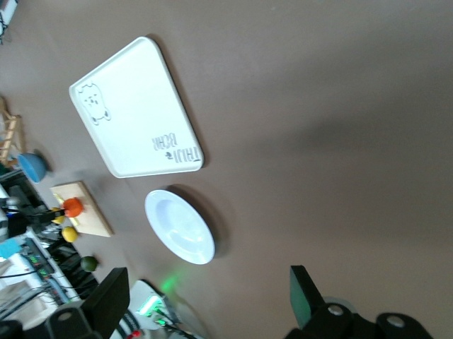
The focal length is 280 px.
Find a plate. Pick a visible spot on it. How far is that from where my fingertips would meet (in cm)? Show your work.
Where the fingertips would meet: pixel (210, 270), depth ≈ 16.4 cm
Plate: pixel (178, 225), depth ≈ 70.9 cm
Forward = object depth - fingertip depth = 70.9 - 16.4 = 54.5 cm
Right of the fingertips ≈ -11.7 cm
Down from the fingertips ≈ 8.3 cm
Distance = √(forward² + right² + down²) = √(54.5² + (-11.7)² + 8.3²) = 56.4 cm
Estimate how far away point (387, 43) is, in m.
0.29
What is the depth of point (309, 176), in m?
0.42
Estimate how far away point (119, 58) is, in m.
0.54
